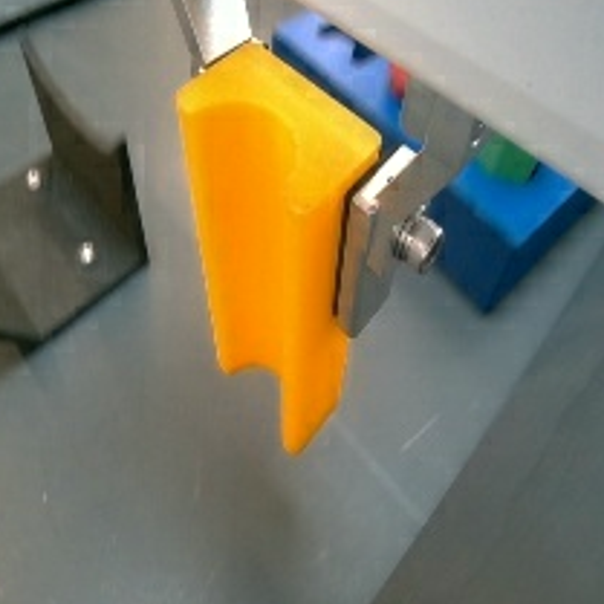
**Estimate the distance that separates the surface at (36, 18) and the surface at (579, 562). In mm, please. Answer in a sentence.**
Between the surface at (36, 18) and the surface at (579, 562), the distance is 546 mm.

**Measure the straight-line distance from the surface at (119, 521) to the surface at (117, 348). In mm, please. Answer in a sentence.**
A string stretched from the surface at (119, 521) to the surface at (117, 348) would measure 82 mm.

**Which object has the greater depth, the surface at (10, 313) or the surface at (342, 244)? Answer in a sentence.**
When the surface at (10, 313) and the surface at (342, 244) are compared by camera distance, the farther is the surface at (10, 313).

